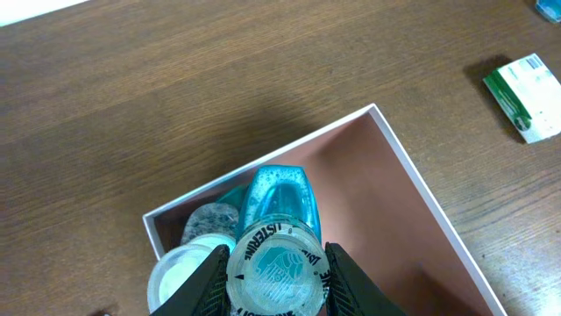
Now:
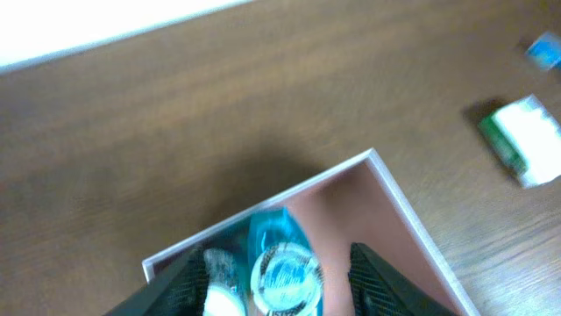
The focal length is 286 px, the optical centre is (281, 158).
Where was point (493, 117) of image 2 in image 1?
[497, 74]
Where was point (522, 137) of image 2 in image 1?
[526, 92]
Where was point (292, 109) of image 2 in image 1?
[290, 70]
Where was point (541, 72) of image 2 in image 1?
[548, 28]
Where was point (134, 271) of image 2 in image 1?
[136, 233]
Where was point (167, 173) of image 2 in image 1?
[165, 137]
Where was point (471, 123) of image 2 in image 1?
[473, 82]
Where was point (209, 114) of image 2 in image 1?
[205, 77]
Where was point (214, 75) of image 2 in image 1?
[209, 36]
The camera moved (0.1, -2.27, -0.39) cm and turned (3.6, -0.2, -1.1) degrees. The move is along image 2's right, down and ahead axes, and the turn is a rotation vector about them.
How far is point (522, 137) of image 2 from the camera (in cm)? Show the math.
Same point in image 1: (526, 92)
Lens distortion: small
Without the rotation = (526, 92) rotated by (-3.6, 0.2, 1.1) degrees = (526, 115)
Disparity in y = 115 - 137 = -22 px
Pixels from centre = 115 - 158 = -43 px
Depth = (focal length * move down - pixels from centre * move ahead) / disparity = (286 * (-2.27) - (-43) * (-0.39)) / (-22) = (-649.22 - 16.77) / (-22) = -665.99 / (-22) = 30.3 cm
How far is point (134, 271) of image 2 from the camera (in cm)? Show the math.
Same point in image 1: (136, 233)
Lens distortion: small
Without the rotation = (136, 233) rotated by (-3.6, 0.2, 1.1) degrees = (133, 250)
Disparity in y = 250 - 271 = -21 px
Pixels from centre = 250 - 158 = 92 px
Depth = (focal length * move down - pixels from centre * move ahead) / disparity = (286 * (-2.27) - 92 * (-0.39)) / (-21) = (-649.22 - (-35.88)) / (-21) = -613.34 / (-21) = 29.2 cm
